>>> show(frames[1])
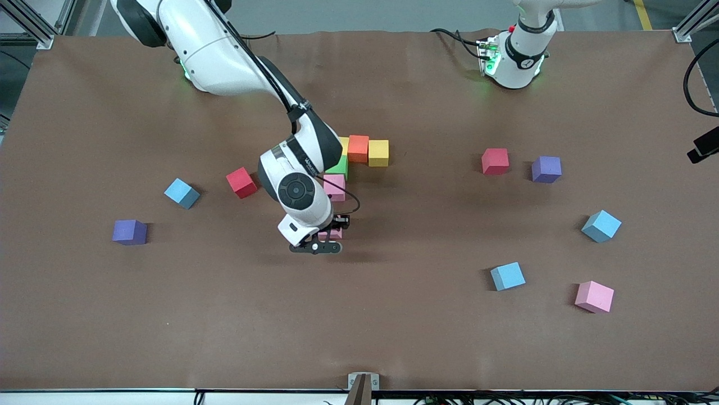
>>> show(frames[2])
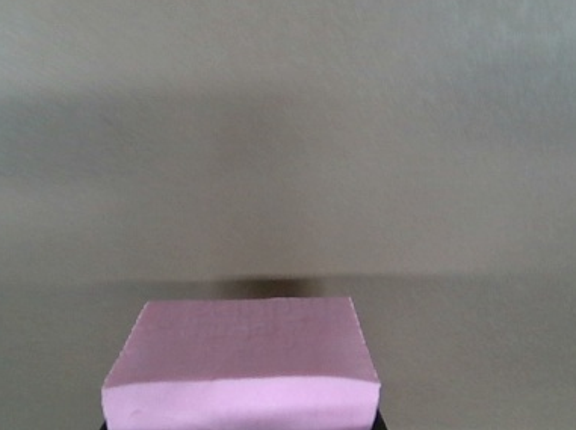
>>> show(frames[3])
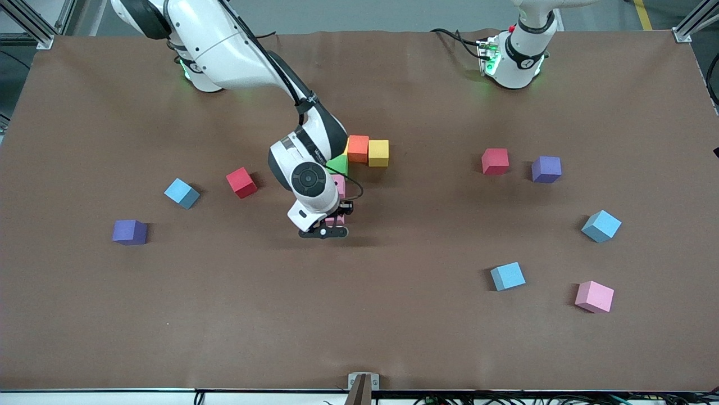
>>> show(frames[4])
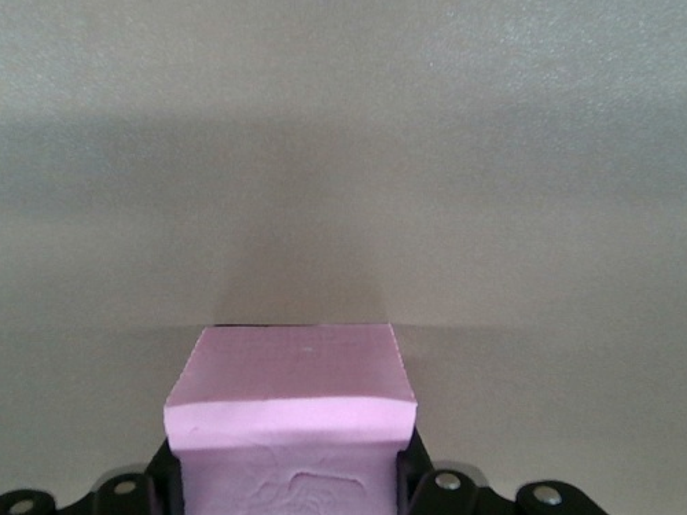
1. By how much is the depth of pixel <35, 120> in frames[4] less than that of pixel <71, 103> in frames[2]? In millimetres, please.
35 mm
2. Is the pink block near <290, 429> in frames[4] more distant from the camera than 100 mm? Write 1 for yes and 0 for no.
1
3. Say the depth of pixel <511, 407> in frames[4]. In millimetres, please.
192 mm
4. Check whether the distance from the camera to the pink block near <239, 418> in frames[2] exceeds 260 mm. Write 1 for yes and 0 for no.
0
